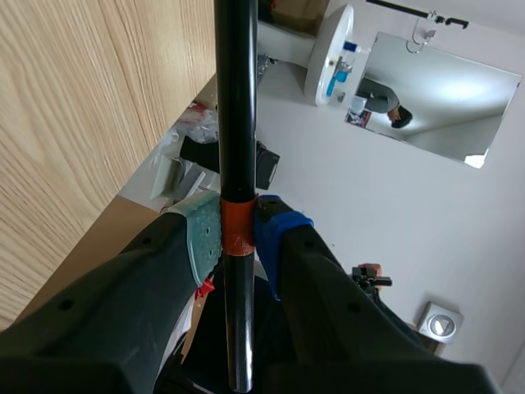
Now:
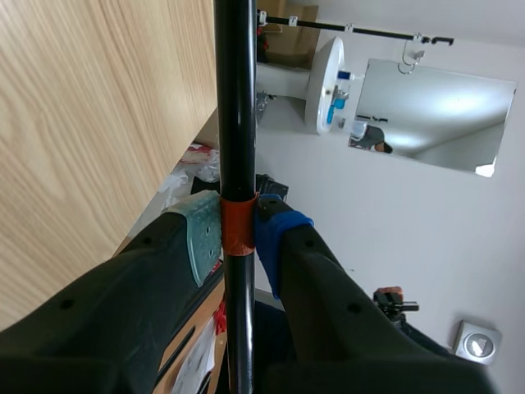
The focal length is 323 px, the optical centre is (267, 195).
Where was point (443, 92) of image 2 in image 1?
[447, 77]
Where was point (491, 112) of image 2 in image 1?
[492, 102]
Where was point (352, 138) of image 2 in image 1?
[349, 113]
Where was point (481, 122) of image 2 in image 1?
[479, 112]
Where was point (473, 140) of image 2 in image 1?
[469, 130]
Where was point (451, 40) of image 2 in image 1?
[466, 23]
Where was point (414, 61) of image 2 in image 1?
[424, 41]
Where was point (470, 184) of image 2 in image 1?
[458, 173]
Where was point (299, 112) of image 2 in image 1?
[299, 80]
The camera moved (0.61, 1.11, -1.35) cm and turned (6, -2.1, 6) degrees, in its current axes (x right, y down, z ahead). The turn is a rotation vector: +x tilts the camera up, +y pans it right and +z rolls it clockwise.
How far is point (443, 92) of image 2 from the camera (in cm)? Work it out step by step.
Same point in image 1: (447, 77)
Lens distortion: small
Without the rotation = (447, 77) rotated by (-6, 2.1, -6) degrees = (445, 94)
Shift in x = 445 - 443 = 2 px, too small to triangulate
Depth by eye ≈ 204.0 cm
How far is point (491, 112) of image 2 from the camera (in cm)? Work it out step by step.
Same point in image 1: (492, 102)
Lens distortion: small
Without the rotation = (492, 102) rotated by (-6, 2.1, -6) degrees = (494, 112)
Shift in x = 494 - 491 = 3 px, too small to triangulate
Depth by eye ≈ 198.9 cm
